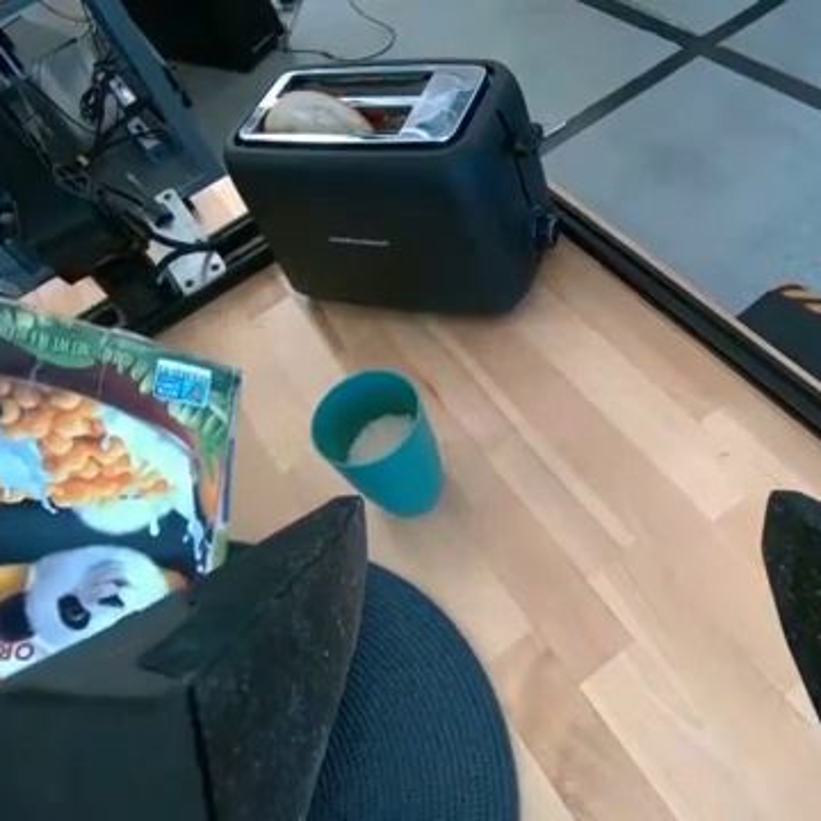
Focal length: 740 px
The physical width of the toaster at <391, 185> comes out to 25.4 cm.
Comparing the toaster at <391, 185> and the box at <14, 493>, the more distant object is the toaster.
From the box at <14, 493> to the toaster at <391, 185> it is 33.6 cm.
